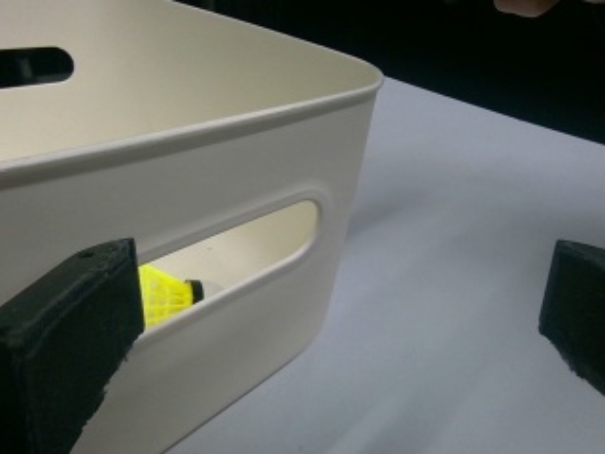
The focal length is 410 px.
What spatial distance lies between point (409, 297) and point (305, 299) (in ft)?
0.347

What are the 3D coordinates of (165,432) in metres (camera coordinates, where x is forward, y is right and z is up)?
(0.164, -0.055, -0.082)

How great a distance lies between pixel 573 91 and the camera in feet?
1.913

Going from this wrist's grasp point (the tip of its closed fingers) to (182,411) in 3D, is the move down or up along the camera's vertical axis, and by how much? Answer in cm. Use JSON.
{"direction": "down", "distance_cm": 6.6}

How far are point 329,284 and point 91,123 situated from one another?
23.5cm

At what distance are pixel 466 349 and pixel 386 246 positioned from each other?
100 millimetres

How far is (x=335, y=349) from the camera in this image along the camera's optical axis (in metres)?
0.232

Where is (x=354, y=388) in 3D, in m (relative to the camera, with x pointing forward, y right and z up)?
(0.212, 0.027, -0.084)

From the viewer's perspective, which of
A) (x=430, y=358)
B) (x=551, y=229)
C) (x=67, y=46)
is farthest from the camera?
(x=551, y=229)

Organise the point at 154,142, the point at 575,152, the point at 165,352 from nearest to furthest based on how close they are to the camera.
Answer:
the point at 154,142 → the point at 165,352 → the point at 575,152

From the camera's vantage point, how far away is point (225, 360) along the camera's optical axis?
0.550 feet

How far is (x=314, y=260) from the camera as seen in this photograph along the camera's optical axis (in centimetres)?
17.8

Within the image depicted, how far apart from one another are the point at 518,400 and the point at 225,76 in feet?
0.794

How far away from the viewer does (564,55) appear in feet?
1.898

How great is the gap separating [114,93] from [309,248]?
23.5 cm

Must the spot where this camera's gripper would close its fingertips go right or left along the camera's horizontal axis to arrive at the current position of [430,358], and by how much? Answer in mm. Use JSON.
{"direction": "right", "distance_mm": 62}

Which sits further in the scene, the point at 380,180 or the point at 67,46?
the point at 380,180

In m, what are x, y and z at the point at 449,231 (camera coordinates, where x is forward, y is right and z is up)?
(0.341, 0.122, -0.004)

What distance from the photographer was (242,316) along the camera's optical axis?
15.9 centimetres

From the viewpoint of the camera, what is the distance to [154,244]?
0.375 feet

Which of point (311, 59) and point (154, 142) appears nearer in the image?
point (154, 142)

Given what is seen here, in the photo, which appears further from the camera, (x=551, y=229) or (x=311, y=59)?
(x=551, y=229)

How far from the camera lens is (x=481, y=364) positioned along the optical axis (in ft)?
0.763

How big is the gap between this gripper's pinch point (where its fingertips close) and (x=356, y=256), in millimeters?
193

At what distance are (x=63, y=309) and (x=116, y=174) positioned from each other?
4.3 centimetres

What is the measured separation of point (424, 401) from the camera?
0.687ft

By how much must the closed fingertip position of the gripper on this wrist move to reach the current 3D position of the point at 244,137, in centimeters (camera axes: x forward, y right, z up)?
(0.4, -2.7, 3.3)
